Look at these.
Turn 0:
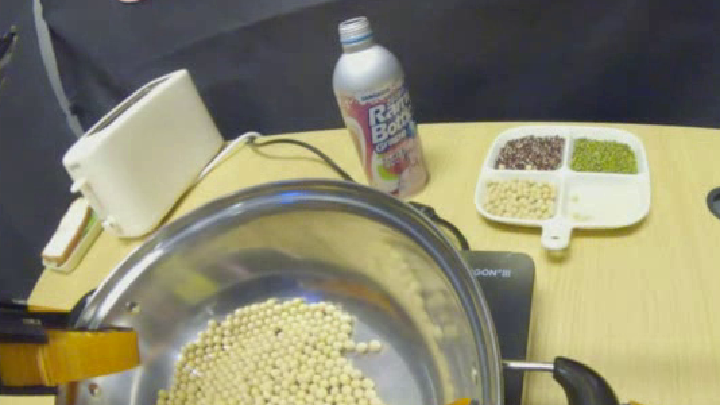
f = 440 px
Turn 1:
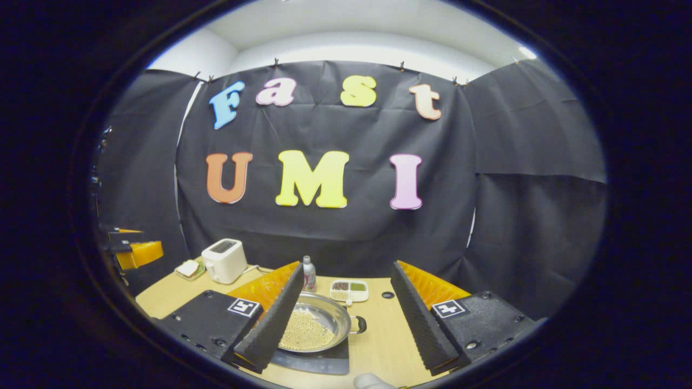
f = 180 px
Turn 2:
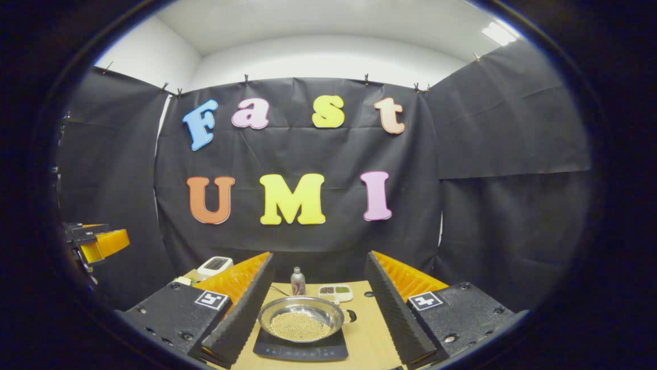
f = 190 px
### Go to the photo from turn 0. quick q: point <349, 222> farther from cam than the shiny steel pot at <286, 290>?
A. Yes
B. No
B

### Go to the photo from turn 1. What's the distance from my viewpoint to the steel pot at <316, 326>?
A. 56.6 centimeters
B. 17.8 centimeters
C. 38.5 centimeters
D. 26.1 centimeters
C

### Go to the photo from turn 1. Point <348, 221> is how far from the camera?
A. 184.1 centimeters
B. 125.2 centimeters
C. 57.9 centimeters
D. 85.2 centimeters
D

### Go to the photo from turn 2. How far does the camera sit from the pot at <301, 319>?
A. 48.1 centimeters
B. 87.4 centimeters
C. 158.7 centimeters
A

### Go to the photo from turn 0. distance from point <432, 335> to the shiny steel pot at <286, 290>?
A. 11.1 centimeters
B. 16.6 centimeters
A

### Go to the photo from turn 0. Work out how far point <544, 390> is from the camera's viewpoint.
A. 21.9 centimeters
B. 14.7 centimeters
A

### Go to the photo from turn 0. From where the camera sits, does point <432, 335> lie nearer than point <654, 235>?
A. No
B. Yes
B

